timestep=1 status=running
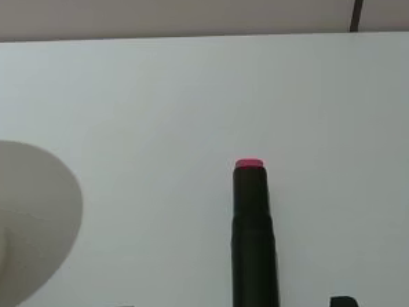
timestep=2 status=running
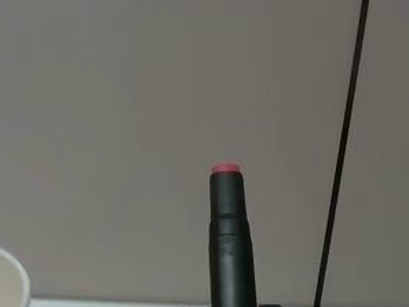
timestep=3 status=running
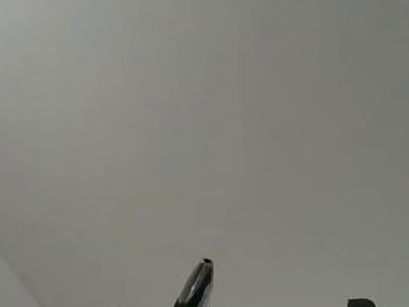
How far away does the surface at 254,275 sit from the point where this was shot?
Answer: The surface at 254,275 appears at a camera distance of 573 mm.
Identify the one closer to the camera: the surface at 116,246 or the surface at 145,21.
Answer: In the comparison between the surface at 116,246 and the surface at 145,21, the closer to the camera is the surface at 145,21.
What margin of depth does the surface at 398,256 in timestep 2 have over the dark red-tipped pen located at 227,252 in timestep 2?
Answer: The depth of the surface at 398,256 in timestep 2 minus the depth of the dark red-tipped pen located at 227,252 in timestep 2 comes out to 177 mm.
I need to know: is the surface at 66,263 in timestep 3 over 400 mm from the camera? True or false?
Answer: true
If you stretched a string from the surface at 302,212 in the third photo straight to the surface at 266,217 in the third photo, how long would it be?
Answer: From the surface at 302,212 in the third photo to the surface at 266,217 in the third photo it is 43 mm.
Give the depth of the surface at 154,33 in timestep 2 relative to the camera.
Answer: The range from the camera to the surface at 154,33 in timestep 2 is 299 mm.
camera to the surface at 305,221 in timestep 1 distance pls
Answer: The range from the camera to the surface at 305,221 in timestep 1 is 214 mm.
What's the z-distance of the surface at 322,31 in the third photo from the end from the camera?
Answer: Relative to the camera, the surface at 322,31 in the third photo from the end sits at a depth of 297 mm.
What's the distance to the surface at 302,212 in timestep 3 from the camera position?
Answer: Seen from the camera, the surface at 302,212 in timestep 3 lies at a depth of 495 mm.
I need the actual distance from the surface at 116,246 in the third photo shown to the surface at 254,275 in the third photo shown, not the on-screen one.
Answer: The vector from the surface at 116,246 in the third photo shown to the surface at 254,275 in the third photo shown has a length of 212 mm.
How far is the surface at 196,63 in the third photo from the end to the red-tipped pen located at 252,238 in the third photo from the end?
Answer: A straight line from the surface at 196,63 in the third photo from the end to the red-tipped pen located at 252,238 in the third photo from the end would be 120 mm long.
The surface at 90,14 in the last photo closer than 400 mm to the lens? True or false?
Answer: false
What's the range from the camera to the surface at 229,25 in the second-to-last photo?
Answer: The picture puts the surface at 229,25 in the second-to-last photo at a depth of 295 mm.
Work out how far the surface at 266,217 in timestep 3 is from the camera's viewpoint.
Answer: The surface at 266,217 in timestep 3 appears at a camera distance of 525 mm.
